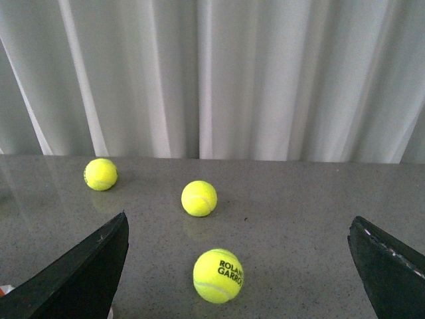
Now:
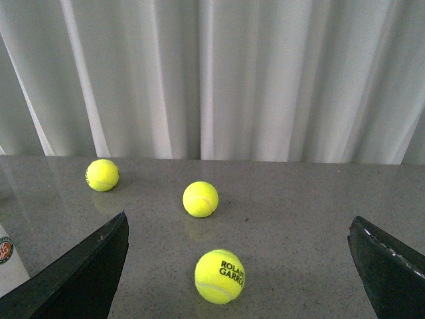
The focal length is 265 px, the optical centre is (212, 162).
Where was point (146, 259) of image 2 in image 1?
[144, 258]
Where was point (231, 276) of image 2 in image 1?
[229, 276]
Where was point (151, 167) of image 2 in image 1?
[150, 167]
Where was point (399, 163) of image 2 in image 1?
[398, 162]
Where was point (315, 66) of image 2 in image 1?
[314, 64]
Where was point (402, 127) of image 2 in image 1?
[401, 126]
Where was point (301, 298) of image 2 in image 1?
[300, 297]
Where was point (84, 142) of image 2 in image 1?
[82, 141]
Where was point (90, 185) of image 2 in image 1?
[88, 184]
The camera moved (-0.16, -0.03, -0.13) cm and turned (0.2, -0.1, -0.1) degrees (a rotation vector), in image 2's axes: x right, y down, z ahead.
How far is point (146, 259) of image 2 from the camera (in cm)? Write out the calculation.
Same point in image 1: (144, 258)
Lens distortion: small
Without the rotation = (144, 258) rotated by (-0.2, 0.1, 0.1) degrees = (144, 259)
Parallax in x = 144 − 146 = -2 px, too small to triangulate
Estimated depth ≈ 42.1 cm
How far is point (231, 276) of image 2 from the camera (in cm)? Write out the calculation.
Same point in image 1: (229, 276)
Lens distortion: small
Without the rotation = (229, 276) rotated by (-0.2, 0.1, 0.1) degrees = (229, 277)
Parallax in x = 229 − 231 = -2 px, too small to triangulate
Estimated depth ≈ 33.3 cm
